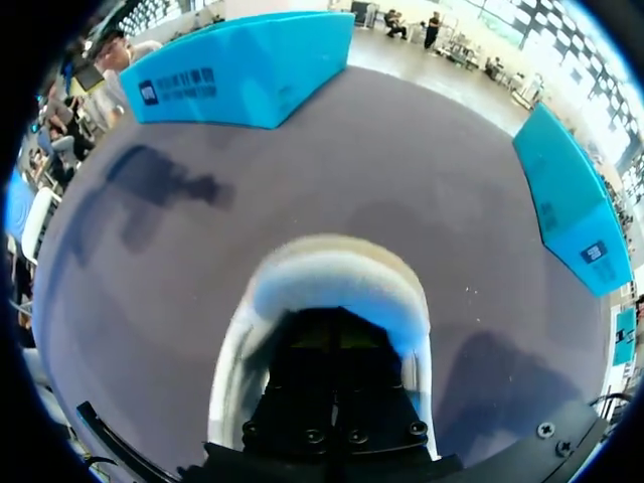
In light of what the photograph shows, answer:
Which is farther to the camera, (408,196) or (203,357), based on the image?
(408,196)

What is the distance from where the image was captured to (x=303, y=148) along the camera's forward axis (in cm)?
21.2

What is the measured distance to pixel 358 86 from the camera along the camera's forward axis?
0.978ft

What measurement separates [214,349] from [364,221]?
163 millimetres

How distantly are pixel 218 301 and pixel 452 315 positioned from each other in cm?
19.2

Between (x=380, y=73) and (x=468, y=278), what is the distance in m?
0.449

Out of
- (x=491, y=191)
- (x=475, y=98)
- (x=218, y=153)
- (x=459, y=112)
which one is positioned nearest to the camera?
(x=218, y=153)

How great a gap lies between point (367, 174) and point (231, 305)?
174mm

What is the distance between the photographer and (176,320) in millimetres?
131

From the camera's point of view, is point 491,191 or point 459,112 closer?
point 491,191

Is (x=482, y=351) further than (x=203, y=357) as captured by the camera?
Yes

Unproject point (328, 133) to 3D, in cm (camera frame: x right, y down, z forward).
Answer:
(-0.9, -13.6, 22.7)

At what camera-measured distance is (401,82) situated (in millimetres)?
339

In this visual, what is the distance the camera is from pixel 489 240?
0.631ft

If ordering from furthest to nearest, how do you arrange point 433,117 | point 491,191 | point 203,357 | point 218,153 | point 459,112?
point 459,112 → point 433,117 → point 491,191 → point 218,153 → point 203,357

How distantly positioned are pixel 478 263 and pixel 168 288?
0.293 m

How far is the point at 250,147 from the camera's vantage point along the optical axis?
0.683 feet

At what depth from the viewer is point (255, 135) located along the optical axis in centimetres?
21.7

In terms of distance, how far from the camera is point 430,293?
0.534 feet

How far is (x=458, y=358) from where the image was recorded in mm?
141

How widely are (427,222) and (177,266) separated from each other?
235 millimetres

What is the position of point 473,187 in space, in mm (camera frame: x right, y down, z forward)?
(175, -76, 222)

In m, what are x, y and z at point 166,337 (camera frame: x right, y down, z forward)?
(-0.143, 0.076, 0.123)
